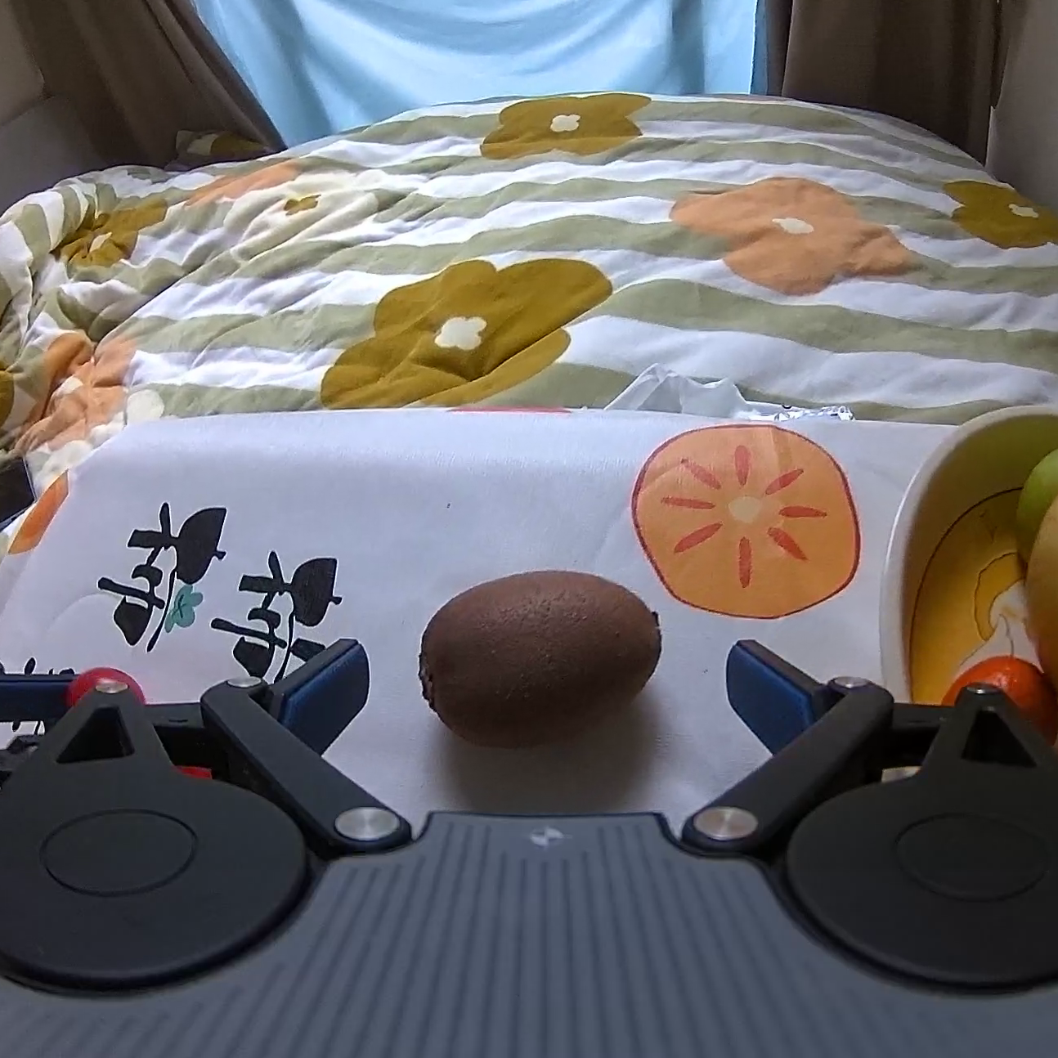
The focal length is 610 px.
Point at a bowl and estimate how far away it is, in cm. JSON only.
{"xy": [951, 588], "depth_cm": 17.1}
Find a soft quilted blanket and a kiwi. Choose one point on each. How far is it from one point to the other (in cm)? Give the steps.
Soft quilted blanket: pixel (528, 253), depth: about 65.0 cm
Kiwi: pixel (528, 658), depth: about 15.5 cm
Offset in the image plane: about 32.6 cm
Depth offset = 65.0 - 15.5 = 49.5 cm
Total distance = sqrt(offset in the image plane^2 + depth offset^2) = sqrt(32.6^2 + 49.5^2) = 59.3 cm
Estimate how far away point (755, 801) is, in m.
0.06
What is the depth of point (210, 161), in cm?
118.0
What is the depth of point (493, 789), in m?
0.16
